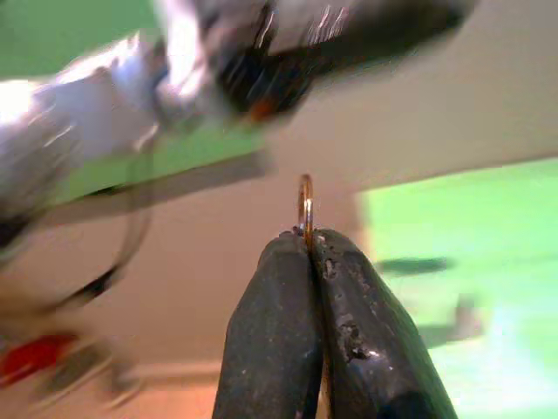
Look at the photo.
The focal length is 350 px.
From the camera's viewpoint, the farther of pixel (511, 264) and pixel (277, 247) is pixel (511, 264).
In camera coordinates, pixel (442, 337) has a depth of 13.0 inches.
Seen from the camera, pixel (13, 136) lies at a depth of 7.5 inches.
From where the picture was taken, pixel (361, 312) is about 2.4 inches away.
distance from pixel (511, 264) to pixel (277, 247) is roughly 15.1 inches
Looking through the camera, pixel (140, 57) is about 7.1 inches away.
